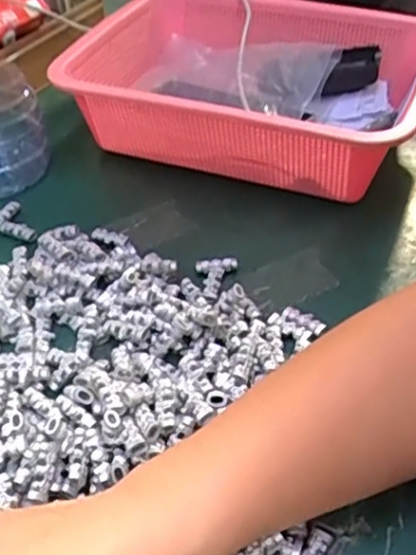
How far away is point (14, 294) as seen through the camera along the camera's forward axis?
428 mm

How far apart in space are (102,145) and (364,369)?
35.9 centimetres

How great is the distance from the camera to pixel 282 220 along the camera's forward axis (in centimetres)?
49.9

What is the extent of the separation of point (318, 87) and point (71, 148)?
0.743 ft

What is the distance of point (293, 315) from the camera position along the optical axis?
413mm

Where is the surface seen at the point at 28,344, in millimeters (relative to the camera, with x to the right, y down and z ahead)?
(-113, 42, 396)

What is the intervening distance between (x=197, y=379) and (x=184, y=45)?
1.319ft

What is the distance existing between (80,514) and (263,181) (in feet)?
1.081

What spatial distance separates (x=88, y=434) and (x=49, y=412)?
0.101 ft

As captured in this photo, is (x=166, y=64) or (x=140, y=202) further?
(x=166, y=64)

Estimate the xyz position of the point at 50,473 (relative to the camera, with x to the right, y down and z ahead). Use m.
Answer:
(-0.082, 0.102, 0.327)

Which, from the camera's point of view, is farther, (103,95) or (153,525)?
(103,95)

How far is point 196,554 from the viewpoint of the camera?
9.64 inches

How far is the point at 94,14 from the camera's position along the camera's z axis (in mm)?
690

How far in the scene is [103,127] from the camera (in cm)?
53.9

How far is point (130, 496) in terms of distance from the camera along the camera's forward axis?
25.9 centimetres

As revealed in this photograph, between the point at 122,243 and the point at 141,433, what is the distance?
0.581 feet

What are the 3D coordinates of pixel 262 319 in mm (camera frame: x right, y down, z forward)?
(36, 27, 413)

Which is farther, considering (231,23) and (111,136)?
(231,23)

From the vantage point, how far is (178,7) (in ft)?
2.056

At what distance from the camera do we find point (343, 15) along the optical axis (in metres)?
0.587

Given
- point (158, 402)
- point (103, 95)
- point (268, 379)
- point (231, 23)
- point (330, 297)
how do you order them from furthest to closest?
point (231, 23), point (103, 95), point (330, 297), point (158, 402), point (268, 379)

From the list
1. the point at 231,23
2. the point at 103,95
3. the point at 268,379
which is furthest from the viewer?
the point at 231,23
